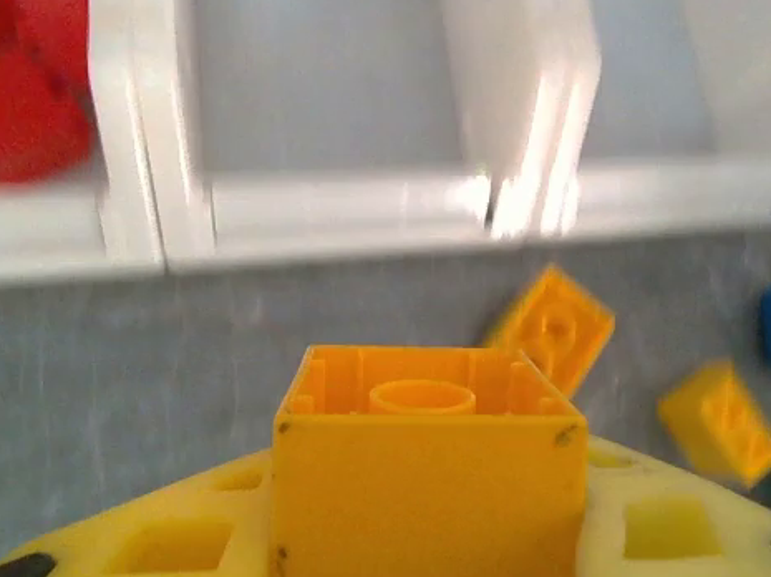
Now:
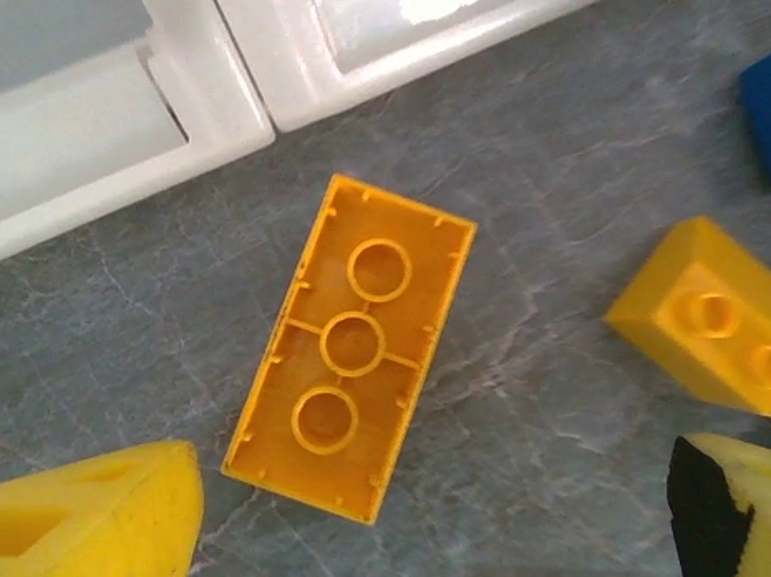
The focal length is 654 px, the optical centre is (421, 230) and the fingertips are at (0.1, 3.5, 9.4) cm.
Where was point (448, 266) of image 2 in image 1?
[595, 341]
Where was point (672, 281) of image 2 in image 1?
[710, 389]
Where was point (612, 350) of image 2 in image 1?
[654, 428]
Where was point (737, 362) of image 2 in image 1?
[738, 447]
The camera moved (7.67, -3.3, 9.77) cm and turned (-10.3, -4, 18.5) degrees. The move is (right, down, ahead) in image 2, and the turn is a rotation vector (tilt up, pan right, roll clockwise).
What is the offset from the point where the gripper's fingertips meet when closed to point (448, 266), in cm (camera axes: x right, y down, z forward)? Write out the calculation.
Same point in image 1: (595, 341)
Lens distortion: small
Corrected for the turn = (595, 341) rotated by (10.3, 4, -18.5) degrees = (651, 156)
Parallax in x = 651 − 448 = 203 px
Pixels from centre = 651 − 421 = 230 px
Depth = (focal length × move right − pixels from centre × move ahead) / parallax = (654 × 7.67 − 230 × 9.77) / 203 = (5016.18 − 2247.1) / 203 = 2769.08 / 203 = 13.6 cm
Right of the camera = (x − centre x) × depth / focal length = (448 − 421) × 13.6 / 654 = 0.6 cm
Down from the camera = (y − centre y) × depth / focal length = (266 − 230) × 13.6 / 654 = 0.7 cm
From the fingertips = (right, down, depth) − fingertips = (0.6, 0.7, 13.6) − (0.1, 3.5, 9.4) = (0.5, -2.8, 4.2) cm
Between the fingers? no
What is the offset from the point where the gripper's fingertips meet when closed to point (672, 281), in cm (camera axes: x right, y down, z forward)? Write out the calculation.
Same point in image 1: (710, 389)
Lens distortion: small
Corrected for the turn = (710, 389) rotated by (10.3, 4, -18.5) degrees = (779, 165)
Parallax in y = 165 − 281 = -116 px
Pixels from centre = 165 − 230 = -65 px
Depth = (focal length × move down − pixels from centre × move ahead) / parallax = (654 × (-3.3) − (-65) × 9.77) / (-116) = (-2158.2 − (-635.05)) / (-116) = -1523.15 / (-116) = 13.1 cm
Right of the camera = (x − centre x) × depth / focal length = (672 − 421) × 13.1 / 654 = 5.0 cm
Down from the camera = (y − centre y) × depth / focal length = (281 − 230) × 13.1 / 654 = 1.0 cm
From the fingertips = (right, down, depth) − fingertips = (5.0, 1.0, 13.1) − (0.1, 3.5, 9.4) = (4.9, -2.5, 3.7) cm
Between the fingers? no
